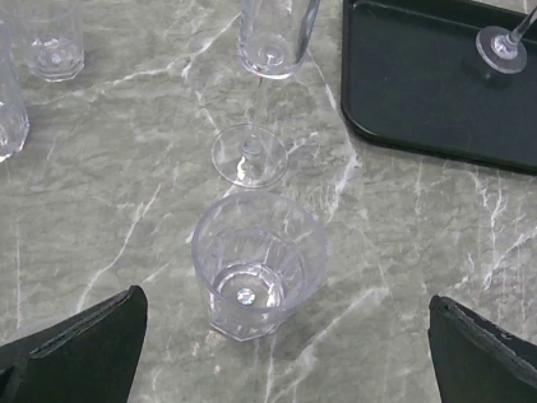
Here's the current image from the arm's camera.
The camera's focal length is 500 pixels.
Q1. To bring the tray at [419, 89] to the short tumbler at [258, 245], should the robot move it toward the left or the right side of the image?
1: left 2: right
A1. 1

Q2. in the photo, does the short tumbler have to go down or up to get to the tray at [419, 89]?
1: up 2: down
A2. 1

